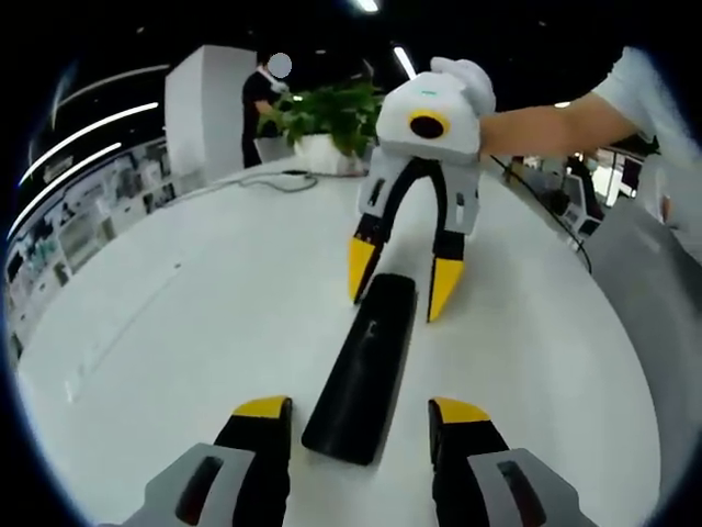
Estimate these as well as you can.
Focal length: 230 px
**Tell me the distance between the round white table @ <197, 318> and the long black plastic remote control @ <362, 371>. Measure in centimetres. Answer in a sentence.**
The round white table @ <197, 318> and the long black plastic remote control @ <362, 371> sit about 15.8 cm from each other.

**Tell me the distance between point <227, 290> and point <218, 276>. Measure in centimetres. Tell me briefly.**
Point <227, 290> and point <218, 276> sit about 3.6 cm from each other.

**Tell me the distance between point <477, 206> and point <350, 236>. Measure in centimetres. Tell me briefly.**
Point <477, 206> and point <350, 236> sit about 16.8 cm from each other.

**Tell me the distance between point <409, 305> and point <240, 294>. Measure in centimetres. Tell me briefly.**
Point <409, 305> and point <240, 294> sit about 15.5 cm from each other.

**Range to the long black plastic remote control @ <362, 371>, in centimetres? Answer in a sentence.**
From where the picture was taken, the long black plastic remote control @ <362, 371> is about 13.0 cm away.

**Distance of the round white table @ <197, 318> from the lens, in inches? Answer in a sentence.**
From the viewpoint of this photo, the round white table @ <197, 318> is 6.8 in away.

